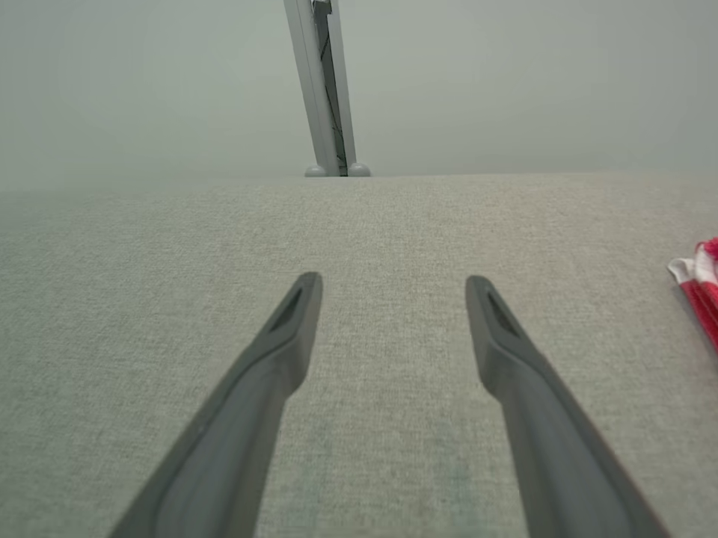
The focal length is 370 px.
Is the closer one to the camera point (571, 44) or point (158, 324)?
point (158, 324)

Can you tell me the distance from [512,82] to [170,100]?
0.536m

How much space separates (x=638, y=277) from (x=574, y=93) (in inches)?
17.44

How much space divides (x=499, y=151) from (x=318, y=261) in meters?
0.471

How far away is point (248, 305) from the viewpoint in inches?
8.34

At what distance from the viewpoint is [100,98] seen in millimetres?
623

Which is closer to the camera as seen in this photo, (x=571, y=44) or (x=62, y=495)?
(x=62, y=495)

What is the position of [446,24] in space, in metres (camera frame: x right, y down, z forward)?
(0.120, -0.339, 0.488)

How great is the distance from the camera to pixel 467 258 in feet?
0.731

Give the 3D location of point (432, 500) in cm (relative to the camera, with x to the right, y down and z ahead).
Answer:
(2.6, 8.1, 12.6)

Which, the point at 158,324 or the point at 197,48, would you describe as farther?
the point at 197,48

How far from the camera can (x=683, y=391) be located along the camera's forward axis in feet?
0.462

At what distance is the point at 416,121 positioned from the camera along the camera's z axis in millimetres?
578

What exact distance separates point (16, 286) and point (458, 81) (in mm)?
547

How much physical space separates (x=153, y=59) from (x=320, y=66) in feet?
0.828

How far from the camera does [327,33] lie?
533 millimetres

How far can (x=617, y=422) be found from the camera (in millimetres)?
136

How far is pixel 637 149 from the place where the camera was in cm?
53.6

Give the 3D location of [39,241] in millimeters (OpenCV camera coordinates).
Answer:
(-250, -22, 305)

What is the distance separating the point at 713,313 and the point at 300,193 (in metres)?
0.292

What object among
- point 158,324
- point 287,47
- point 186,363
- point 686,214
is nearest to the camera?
point 186,363

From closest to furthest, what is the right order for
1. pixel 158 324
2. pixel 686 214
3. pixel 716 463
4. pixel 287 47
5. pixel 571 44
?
pixel 716 463
pixel 158 324
pixel 686 214
pixel 571 44
pixel 287 47

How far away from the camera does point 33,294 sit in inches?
9.68
